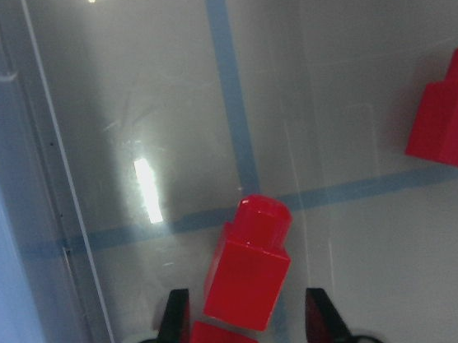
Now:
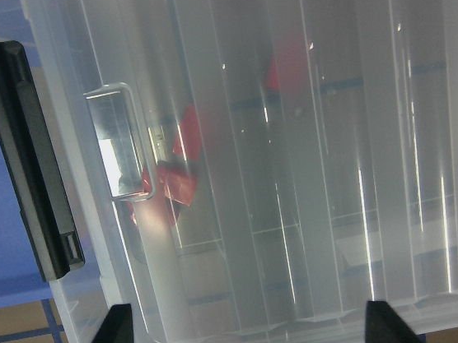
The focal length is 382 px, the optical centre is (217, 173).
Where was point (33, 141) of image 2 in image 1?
out of view
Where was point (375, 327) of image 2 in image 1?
on the gripper
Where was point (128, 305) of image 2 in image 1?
on the gripper
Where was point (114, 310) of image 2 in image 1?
on the gripper
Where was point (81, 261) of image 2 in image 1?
out of view
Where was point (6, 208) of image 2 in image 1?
out of view
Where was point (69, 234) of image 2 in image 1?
out of view
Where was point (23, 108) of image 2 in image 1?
out of view
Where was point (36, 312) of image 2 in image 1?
out of view
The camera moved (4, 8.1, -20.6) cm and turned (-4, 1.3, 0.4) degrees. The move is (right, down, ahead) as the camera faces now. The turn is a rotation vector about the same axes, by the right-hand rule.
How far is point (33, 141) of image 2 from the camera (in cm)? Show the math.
In image 1: out of view, so can't triangulate
Estimated depth ~ 27.2 cm
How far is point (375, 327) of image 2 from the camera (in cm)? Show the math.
In image 1: it moves with the camera, so can't triangulate
Estimated depth ~ 13.6 cm
